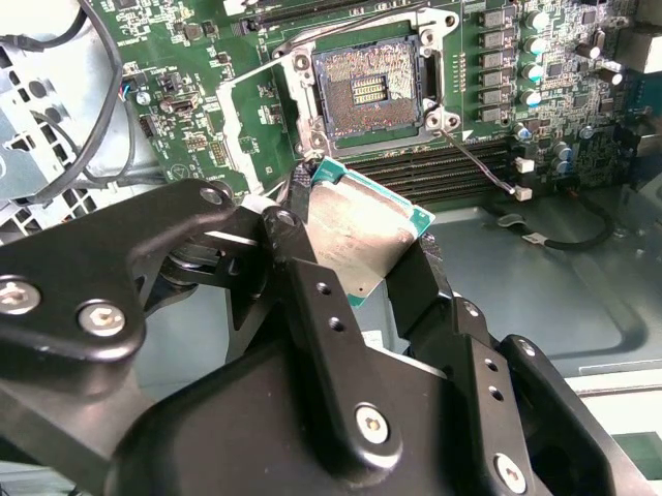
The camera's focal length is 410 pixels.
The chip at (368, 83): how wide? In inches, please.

Roughly 2.3 inches.

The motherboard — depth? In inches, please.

I'd say 9.5 inches.

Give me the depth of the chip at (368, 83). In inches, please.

About 9.3 inches.

